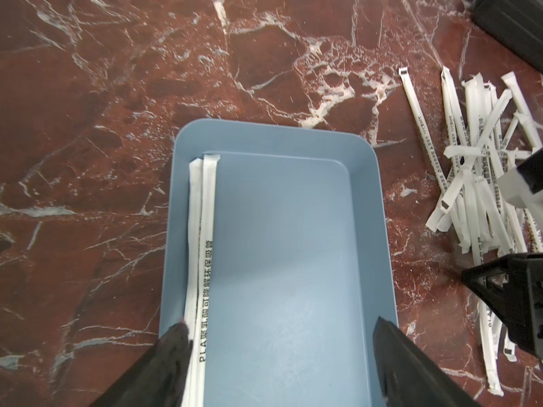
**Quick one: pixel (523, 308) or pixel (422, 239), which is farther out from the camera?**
Pixel (422, 239).

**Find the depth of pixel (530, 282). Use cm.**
I'd estimate 17 centimetres.

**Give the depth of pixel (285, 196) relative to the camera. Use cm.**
Roughly 23 centimetres from the viewpoint.

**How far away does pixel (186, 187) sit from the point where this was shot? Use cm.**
Somewhere near 21 centimetres.

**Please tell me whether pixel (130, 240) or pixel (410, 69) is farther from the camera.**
Pixel (410, 69), by depth.

